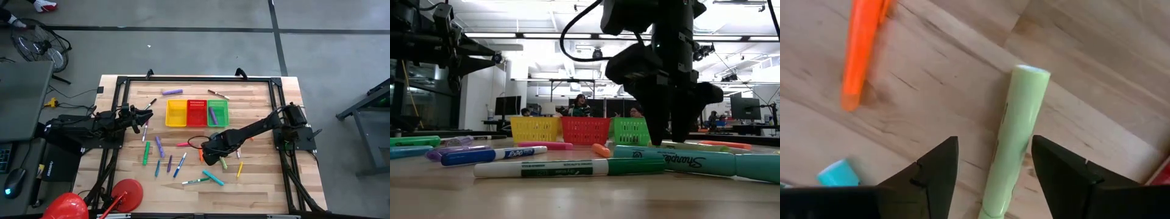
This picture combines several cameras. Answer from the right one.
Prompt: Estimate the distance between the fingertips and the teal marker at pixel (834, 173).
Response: 108 mm.

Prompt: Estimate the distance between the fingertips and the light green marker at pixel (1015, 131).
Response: 12 mm.

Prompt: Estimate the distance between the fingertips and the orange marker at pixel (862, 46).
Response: 89 mm.

